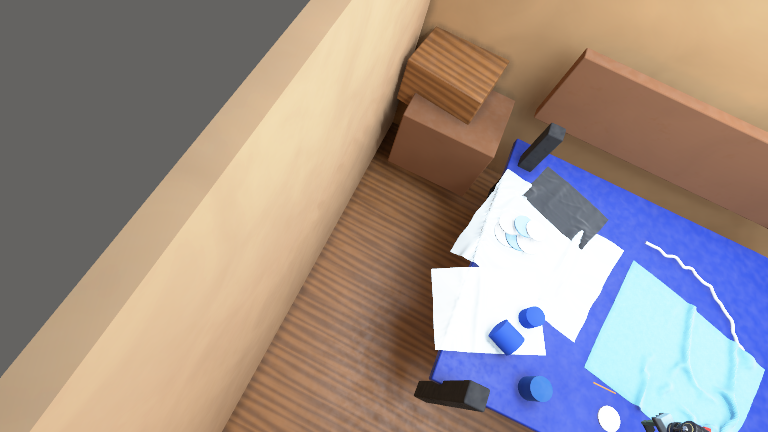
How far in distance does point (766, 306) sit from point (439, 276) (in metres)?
1.736

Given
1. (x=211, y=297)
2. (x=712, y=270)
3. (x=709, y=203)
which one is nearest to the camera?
(x=211, y=297)

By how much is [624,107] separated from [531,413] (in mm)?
1464

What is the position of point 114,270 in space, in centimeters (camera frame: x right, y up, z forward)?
(-43.0, -8.7, 63.0)

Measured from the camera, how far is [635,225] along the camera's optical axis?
6.881 ft

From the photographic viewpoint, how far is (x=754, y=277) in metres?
2.096

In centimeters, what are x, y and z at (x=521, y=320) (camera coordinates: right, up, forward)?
(61.1, -46.5, 175.6)

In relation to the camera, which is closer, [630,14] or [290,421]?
[630,14]

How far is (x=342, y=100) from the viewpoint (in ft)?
4.278

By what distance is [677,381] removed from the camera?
5.894 feet

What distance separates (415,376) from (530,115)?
173.6 cm

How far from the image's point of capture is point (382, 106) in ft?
7.193

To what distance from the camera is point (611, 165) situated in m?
2.506

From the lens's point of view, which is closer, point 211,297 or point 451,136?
point 211,297

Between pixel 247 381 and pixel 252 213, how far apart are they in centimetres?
151.8

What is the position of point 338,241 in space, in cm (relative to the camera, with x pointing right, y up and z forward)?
(-30.0, -16.8, 260.1)

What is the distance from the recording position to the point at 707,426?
1.723 m

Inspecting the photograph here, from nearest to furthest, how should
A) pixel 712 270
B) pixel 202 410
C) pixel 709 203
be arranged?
pixel 202 410 < pixel 712 270 < pixel 709 203

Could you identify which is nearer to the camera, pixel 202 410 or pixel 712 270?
pixel 202 410

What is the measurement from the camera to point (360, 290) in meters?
2.501

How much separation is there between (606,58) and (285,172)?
156.8 centimetres

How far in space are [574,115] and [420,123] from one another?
0.795 metres

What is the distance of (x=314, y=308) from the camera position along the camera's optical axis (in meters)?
2.411
